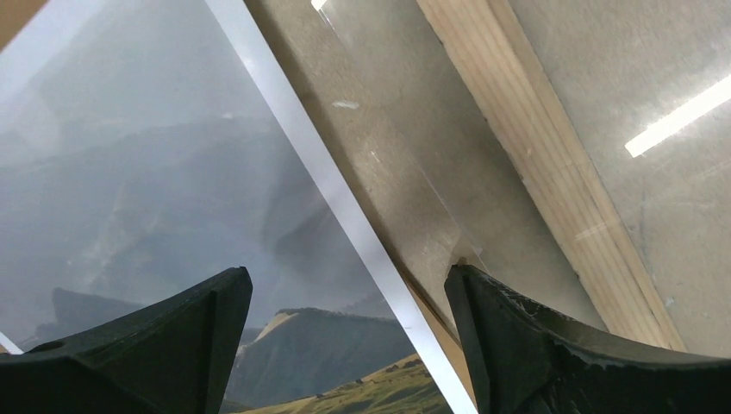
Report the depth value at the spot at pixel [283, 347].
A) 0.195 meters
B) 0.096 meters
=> A
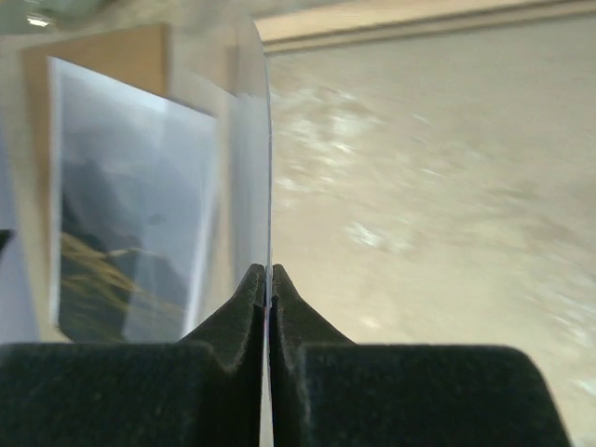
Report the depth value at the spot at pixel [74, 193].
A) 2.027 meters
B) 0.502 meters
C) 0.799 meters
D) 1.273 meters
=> B
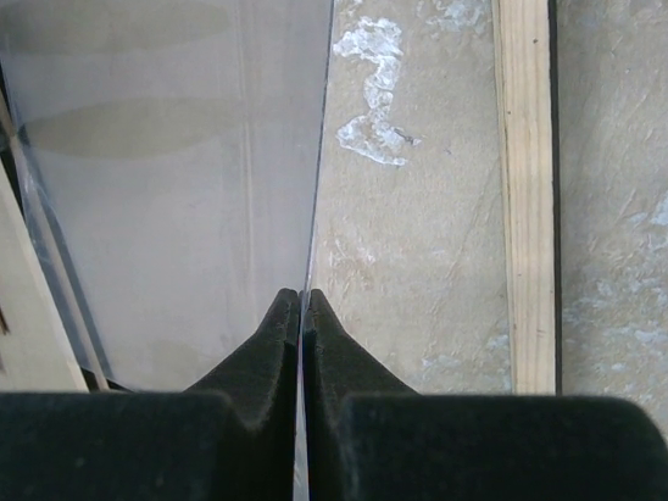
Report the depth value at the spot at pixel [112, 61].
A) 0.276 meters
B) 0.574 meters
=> A
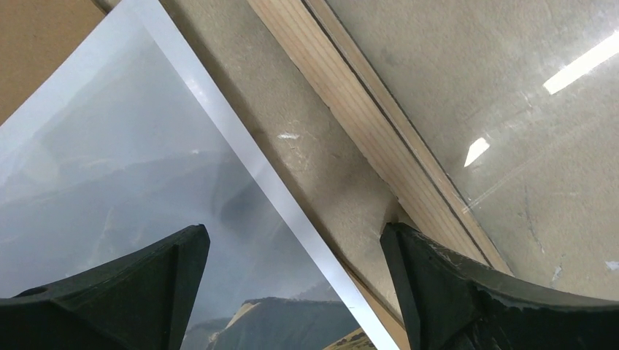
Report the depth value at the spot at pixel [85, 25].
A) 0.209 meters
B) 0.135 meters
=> B
